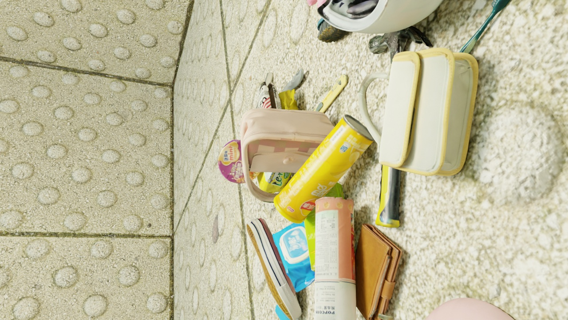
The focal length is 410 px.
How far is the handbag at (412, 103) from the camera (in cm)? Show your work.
Opposite edges: (425, 49), (425, 175)
Real span ≈ 17.7 cm
Span in the image = 175 - 49 = 126 px
Distance = focal length × real span / span in the image = 410 × 17.7 / 126 = 57.6 cm
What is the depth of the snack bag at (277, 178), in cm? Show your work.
Opposite edges: (294, 89), (266, 192)
Real span ≈ 26.7 cm
Span in the image = √((294 - 266)² + (192 - 89)²) = 107 px
Distance = focal length × real span / span in the image = 410 × 26.7 / 107 = 102.3 cm
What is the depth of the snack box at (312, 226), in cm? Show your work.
Opposite edges: (341, 185), (310, 264)
Real span ≈ 16.1 cm
Span in the image = √((341 - 310)² + (264 - 185)²) = 85 px
Distance = focal length × real span / span in the image = 410 × 16.1 / 85 = 77.7 cm
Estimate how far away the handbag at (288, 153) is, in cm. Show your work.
Opposite edges: (271, 108), (271, 202)
Real span ≈ 20.1 cm
Span in the image = 202 - 108 = 94 px
Distance = focal length × real span / span in the image = 410 × 20.1 / 94 = 87.7 cm
